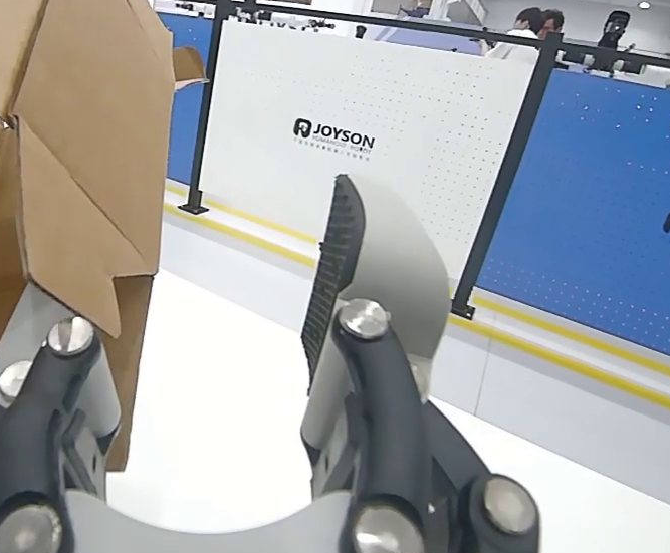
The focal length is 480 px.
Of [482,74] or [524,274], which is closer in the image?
[482,74]

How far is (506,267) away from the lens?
199.6 centimetres

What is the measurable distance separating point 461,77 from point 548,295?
2.795 feet

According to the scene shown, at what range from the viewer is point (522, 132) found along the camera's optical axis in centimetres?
175.8

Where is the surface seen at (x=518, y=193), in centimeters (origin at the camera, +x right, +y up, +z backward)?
(64.5, 28.5, -188.9)

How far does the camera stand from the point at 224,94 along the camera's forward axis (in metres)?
2.03

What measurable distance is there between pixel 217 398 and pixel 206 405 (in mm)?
15

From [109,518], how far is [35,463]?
14 millimetres

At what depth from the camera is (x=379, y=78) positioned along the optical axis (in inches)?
71.93

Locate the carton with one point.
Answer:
[1, 92]

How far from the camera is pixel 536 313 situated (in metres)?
2.05

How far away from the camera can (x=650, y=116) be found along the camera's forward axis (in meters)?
1.68

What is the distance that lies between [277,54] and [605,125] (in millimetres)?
1193

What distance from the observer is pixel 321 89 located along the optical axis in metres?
1.90

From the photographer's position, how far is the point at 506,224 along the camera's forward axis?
1.94 m

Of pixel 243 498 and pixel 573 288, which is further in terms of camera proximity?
pixel 573 288

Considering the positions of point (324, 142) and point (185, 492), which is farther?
point (324, 142)

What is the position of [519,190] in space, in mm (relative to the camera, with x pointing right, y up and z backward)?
(648, 295, -1885)
